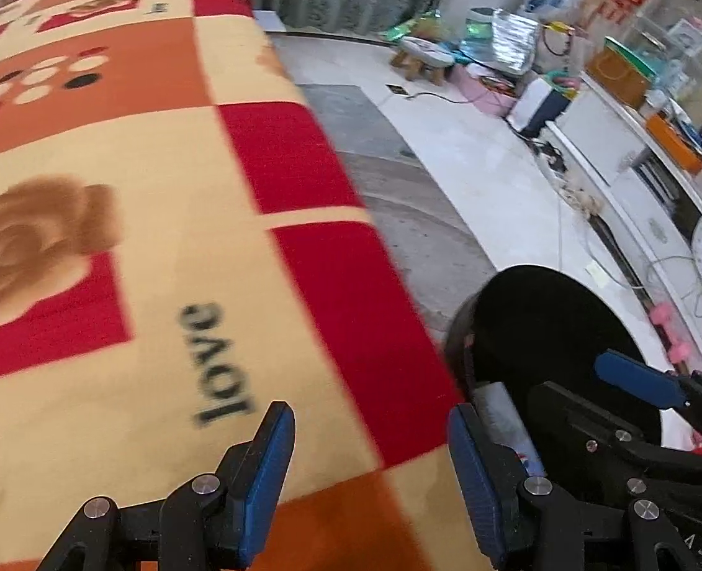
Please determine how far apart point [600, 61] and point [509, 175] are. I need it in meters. approx. 0.677 m
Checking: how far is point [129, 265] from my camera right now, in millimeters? approx. 166 mm
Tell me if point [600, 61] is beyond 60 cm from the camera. yes
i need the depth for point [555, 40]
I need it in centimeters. approx. 137.9 cm
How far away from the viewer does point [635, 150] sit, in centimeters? approx. 111.6 cm
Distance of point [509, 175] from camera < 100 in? yes
